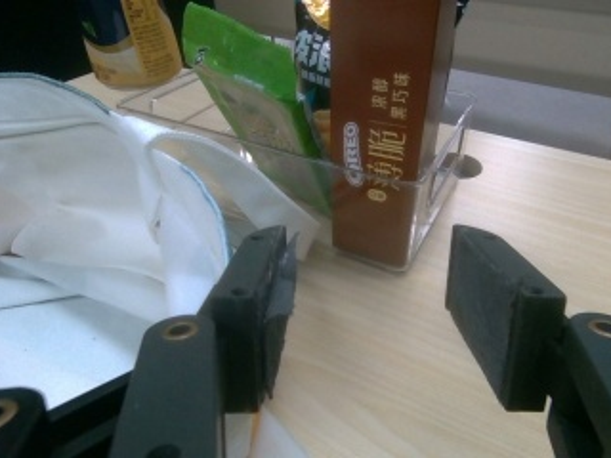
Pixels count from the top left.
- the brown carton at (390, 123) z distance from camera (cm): 22
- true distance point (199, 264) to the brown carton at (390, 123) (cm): 12
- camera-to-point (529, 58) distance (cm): 130
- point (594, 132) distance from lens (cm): 169
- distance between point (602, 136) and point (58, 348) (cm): 205
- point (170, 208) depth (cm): 20
